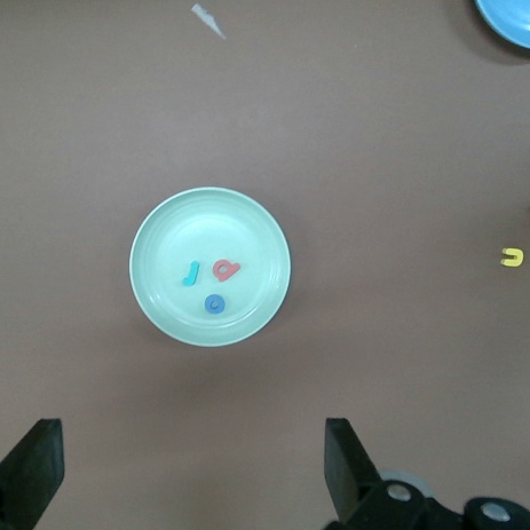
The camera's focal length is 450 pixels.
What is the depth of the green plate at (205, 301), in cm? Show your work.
Physical span ≈ 19.8 cm
Edge pixels: (129, 267), (290, 267)
Span in pixels = 290 − 129 = 161 px
Depth = focal length × physical span / span in pixels = 450 × 19.8 / 161 = 55.3 cm
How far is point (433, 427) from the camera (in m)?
0.60
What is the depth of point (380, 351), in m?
0.59
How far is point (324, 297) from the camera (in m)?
0.58
